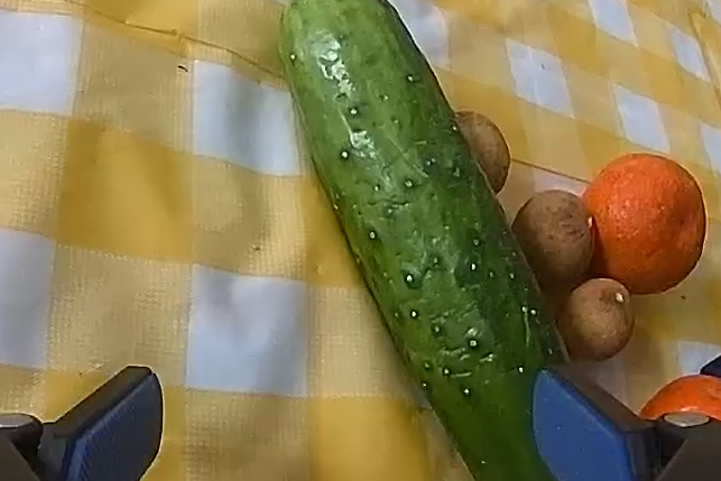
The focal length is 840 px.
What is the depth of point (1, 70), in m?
0.18
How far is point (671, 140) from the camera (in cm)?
34.4
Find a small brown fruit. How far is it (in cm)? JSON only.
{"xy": [595, 316], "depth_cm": 23.8}
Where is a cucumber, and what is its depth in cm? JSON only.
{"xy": [452, 286], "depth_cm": 19.2}
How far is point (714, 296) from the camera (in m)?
0.31
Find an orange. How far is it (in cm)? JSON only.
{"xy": [645, 205], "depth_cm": 24.8}
